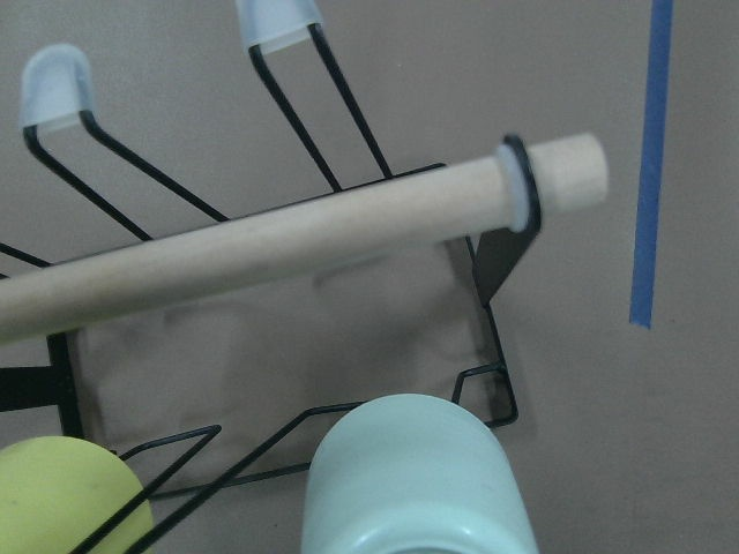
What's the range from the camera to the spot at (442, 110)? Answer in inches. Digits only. 11.4
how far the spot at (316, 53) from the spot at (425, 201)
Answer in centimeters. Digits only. 23.6
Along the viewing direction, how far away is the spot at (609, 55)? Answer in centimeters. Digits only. 28.3
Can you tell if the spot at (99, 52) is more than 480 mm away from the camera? No
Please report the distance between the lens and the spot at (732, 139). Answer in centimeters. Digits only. 26.9
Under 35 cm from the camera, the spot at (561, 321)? Yes
